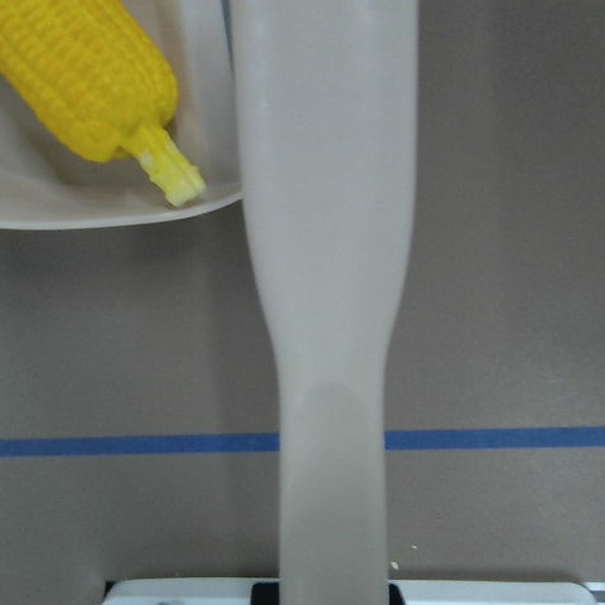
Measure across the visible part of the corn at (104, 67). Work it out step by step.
Physical size ≈ 5.0 cm
Edges: (41, 122), (145, 34)
Size in pixels = √((145 - 41)² + (122 - 34)²) = 136 px
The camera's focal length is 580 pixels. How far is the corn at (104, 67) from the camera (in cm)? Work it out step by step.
Distance from the camera = focal length × physical size / size in pixels = 580 × 5.0 / 136 = 21.3 cm
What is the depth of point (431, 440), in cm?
27.5
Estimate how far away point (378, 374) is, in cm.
13.0
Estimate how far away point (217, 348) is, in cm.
27.6
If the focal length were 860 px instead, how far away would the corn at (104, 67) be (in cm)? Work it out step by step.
Distance from the camera = focal length × physical size / size in pixels = 860 × 5.0 / 136 = 31.6 cm
